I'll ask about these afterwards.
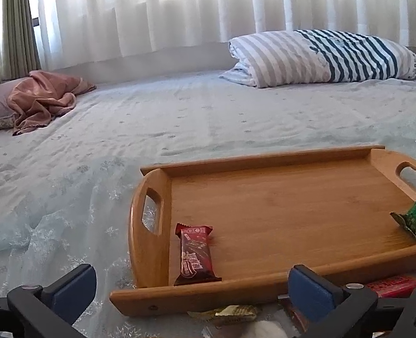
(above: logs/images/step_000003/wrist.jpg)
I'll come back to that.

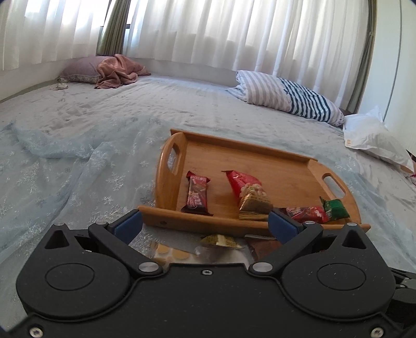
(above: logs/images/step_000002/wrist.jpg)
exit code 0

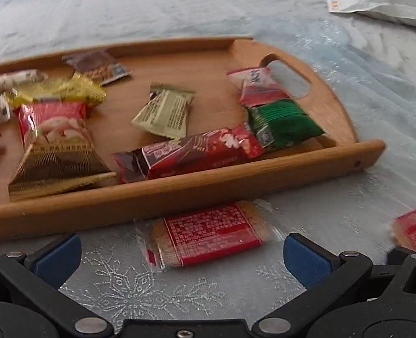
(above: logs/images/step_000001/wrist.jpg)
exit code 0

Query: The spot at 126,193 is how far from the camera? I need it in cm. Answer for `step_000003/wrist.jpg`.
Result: About 42.1 cm
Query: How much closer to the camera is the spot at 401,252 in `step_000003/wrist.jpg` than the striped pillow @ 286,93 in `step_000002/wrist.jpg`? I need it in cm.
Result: 91.7 cm
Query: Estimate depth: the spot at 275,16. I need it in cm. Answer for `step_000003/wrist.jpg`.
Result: About 154.3 cm
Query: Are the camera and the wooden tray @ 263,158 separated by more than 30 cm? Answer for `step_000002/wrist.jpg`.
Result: Yes
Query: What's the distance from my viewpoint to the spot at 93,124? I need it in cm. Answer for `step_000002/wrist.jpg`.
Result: About 41.6 cm
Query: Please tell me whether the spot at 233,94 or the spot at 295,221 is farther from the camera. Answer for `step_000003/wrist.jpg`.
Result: The spot at 233,94
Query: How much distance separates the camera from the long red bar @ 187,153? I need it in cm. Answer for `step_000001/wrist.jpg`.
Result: About 19.9 cm
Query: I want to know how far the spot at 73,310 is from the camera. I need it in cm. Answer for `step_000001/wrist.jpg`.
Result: About 6.4 cm
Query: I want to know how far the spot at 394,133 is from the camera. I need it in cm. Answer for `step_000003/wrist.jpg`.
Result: About 51.6 cm
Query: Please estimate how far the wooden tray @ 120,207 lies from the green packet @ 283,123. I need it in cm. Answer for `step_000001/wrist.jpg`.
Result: About 13.1 cm
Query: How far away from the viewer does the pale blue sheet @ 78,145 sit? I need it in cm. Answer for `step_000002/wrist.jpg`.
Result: About 30.1 cm
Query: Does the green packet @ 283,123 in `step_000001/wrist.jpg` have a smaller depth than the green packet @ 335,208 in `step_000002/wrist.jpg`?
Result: Yes
